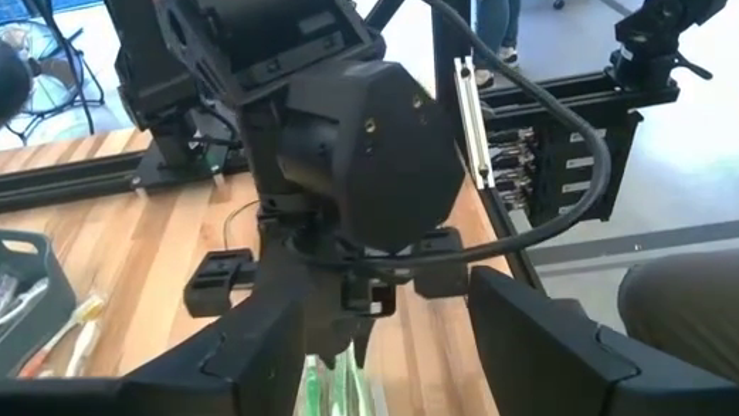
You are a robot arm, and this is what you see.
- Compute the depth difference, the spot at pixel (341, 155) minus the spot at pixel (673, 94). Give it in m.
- About -0.410 m
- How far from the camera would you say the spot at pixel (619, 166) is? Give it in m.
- About 0.630 m
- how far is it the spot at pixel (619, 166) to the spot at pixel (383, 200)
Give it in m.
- About 0.558 m
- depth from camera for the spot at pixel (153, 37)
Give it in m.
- About 0.477 m
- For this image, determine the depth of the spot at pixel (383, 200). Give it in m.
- About 0.185 m
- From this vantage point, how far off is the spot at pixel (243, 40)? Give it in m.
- About 0.198 m
